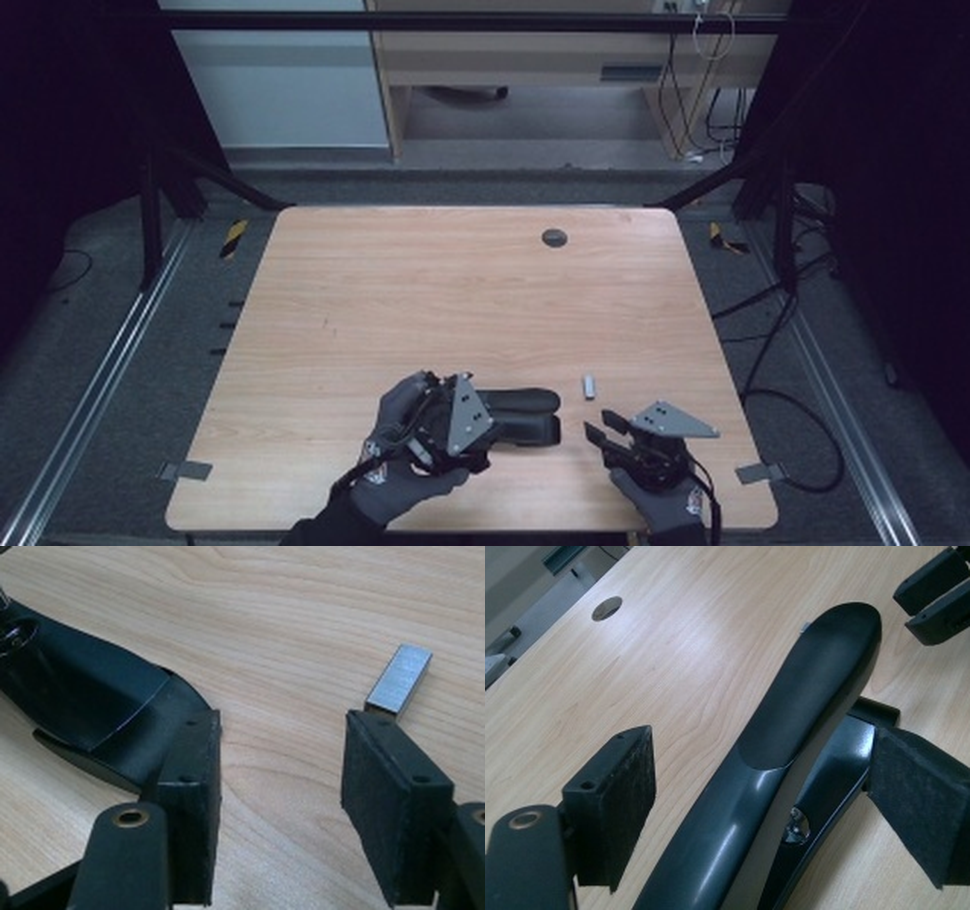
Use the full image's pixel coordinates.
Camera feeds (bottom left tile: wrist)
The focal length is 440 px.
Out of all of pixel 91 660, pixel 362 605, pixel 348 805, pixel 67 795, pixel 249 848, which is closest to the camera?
pixel 348 805

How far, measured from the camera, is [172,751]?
84 millimetres

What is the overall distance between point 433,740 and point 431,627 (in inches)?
2.49

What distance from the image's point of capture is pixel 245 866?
0.135 meters

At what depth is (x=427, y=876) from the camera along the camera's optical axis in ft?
0.244

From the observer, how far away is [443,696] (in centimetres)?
16.7

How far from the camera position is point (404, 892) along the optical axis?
7.5 centimetres

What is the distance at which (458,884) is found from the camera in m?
0.065

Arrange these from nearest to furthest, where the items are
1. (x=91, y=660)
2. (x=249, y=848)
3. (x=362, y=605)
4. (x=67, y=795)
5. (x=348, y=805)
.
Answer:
(x=348, y=805), (x=249, y=848), (x=67, y=795), (x=91, y=660), (x=362, y=605)

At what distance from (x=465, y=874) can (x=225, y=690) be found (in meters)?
0.132

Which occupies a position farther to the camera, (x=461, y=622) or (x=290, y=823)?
(x=461, y=622)

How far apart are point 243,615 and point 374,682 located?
74 mm

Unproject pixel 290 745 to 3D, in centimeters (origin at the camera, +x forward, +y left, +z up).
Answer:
(16.1, -1.7, -0.6)

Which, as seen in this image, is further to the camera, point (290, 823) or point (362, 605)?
point (362, 605)

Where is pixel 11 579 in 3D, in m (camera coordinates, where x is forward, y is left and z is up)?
(0.261, 0.138, 0.089)

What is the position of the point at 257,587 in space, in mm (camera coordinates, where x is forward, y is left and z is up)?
(226, -8, 73)

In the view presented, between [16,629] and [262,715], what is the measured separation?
11.9 centimetres

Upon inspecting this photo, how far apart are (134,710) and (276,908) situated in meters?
0.083

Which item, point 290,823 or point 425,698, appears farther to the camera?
point 425,698

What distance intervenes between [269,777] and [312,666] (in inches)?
2.26

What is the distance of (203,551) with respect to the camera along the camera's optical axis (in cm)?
25.6

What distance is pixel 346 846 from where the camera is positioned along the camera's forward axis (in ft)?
0.444

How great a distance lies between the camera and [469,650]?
18.1 cm
